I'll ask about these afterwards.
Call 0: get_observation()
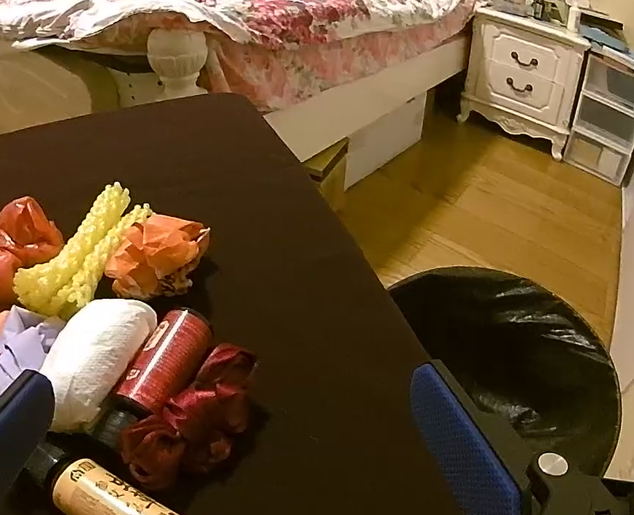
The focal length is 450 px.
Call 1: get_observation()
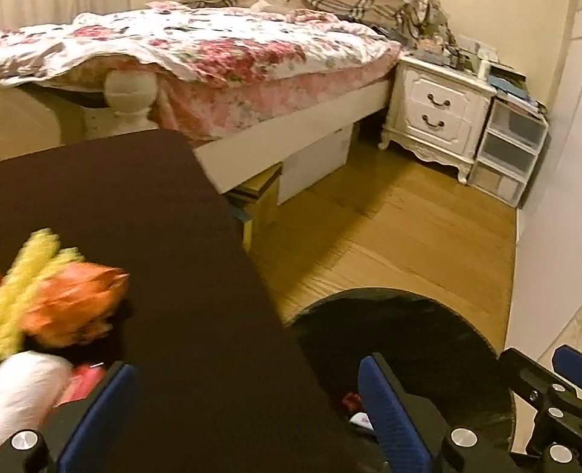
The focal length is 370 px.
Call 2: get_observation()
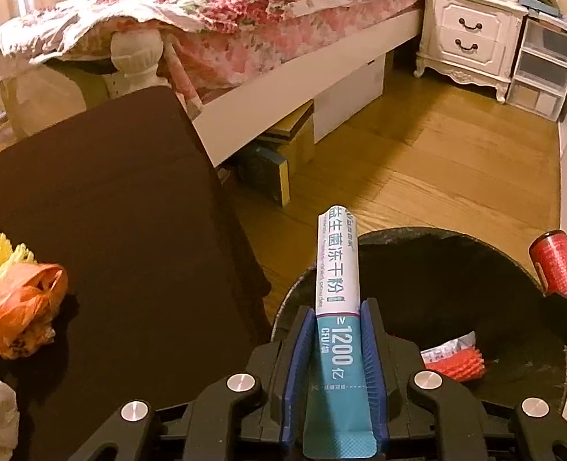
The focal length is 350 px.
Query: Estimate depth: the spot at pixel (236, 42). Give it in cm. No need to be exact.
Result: 68 cm
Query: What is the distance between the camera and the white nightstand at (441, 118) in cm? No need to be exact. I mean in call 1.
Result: 176 cm
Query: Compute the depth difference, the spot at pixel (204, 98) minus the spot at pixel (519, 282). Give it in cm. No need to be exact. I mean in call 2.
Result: 40 cm
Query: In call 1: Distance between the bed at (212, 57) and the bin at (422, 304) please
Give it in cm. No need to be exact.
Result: 63 cm
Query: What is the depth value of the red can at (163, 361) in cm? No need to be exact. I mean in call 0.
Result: 17 cm
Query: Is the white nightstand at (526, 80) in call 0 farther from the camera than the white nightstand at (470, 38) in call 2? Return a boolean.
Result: True
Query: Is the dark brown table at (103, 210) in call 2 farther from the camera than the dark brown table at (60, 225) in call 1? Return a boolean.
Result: False
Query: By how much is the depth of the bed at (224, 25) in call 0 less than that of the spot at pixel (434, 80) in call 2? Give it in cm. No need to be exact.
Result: 109 cm
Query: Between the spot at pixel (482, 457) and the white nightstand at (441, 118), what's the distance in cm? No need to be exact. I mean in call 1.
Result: 197 cm
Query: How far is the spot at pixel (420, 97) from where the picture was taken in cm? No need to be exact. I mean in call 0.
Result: 162 cm
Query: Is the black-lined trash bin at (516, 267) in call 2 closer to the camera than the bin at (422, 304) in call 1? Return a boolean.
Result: True
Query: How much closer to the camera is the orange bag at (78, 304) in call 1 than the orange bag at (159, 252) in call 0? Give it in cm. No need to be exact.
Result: 4 cm
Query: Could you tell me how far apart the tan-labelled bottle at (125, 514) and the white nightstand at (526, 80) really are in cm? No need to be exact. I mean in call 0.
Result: 204 cm
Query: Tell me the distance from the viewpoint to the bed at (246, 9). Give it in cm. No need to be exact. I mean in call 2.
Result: 64 cm
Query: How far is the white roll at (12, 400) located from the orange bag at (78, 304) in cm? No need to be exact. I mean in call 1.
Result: 6 cm
